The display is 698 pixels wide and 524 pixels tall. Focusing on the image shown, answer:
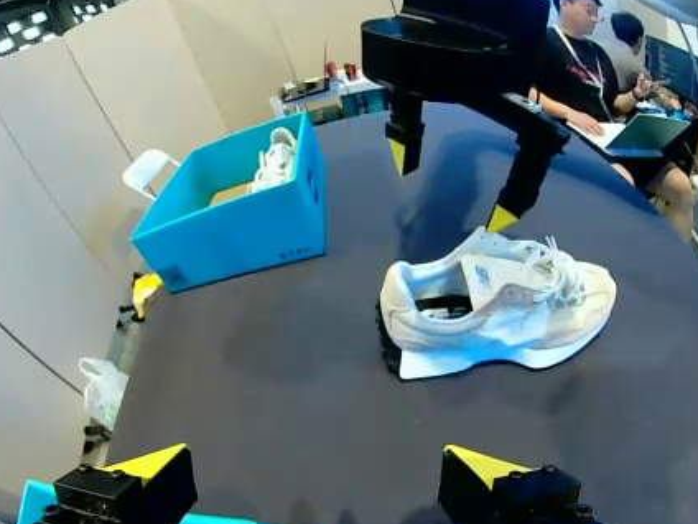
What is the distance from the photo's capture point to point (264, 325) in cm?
47.4

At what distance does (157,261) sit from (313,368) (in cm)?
34.1

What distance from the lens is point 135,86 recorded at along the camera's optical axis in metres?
1.93

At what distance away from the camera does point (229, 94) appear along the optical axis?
2392 mm

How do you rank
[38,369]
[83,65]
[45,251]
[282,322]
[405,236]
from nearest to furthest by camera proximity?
[282,322], [405,236], [38,369], [45,251], [83,65]

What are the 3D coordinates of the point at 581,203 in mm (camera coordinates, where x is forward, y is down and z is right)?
(515, -121, 413)

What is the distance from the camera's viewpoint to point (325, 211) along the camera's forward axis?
2.137 feet

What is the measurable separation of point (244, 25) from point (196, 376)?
2501 mm

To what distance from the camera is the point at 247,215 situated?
1.618 feet

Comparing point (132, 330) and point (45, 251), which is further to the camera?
point (132, 330)

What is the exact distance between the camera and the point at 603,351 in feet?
1.05

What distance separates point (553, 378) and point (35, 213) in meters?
2.06

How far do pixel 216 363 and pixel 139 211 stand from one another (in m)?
2.27

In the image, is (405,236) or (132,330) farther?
(132,330)

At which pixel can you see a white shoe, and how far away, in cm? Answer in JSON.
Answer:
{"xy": [504, 304], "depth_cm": 29.4}

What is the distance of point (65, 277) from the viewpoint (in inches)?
53.91

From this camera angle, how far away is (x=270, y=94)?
2.40 m

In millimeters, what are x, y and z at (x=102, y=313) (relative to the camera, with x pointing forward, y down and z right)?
(1611, 244, -1396)
